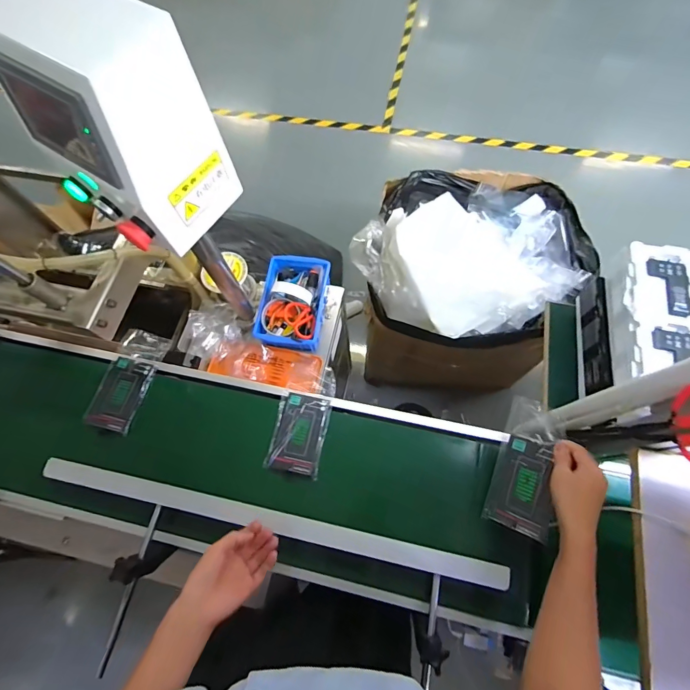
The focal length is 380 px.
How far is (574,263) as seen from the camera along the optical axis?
1.03 meters

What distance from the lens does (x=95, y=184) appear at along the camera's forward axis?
46.6 centimetres

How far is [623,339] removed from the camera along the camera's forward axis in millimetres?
603

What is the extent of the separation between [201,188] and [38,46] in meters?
0.17

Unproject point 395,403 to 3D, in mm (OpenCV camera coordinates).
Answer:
(206, 240, 1564)

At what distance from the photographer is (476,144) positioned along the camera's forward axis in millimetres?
1841

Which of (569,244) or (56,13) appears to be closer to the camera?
(56,13)

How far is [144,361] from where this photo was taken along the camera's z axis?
73.3 cm

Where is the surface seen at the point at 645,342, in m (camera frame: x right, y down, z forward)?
(0.452, -0.004, 0.575)

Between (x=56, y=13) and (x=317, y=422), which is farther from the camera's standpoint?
(x=317, y=422)

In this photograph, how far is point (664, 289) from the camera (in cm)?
60.5

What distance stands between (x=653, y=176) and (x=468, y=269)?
1662 mm

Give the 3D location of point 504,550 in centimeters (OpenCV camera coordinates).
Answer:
(30.9, 39.8, 73.9)

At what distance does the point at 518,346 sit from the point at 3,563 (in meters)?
1.77

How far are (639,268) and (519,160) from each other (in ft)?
4.93

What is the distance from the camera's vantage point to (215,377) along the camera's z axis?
2.465 feet

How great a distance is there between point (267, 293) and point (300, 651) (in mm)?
616

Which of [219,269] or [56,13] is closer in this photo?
[56,13]

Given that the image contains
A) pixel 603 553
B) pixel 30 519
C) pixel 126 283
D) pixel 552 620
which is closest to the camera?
pixel 552 620

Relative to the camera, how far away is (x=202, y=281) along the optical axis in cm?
80.6

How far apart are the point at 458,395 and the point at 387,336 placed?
14.01 inches

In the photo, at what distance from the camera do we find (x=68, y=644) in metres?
1.37

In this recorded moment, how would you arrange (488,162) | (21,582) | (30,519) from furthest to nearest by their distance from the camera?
(488,162), (21,582), (30,519)
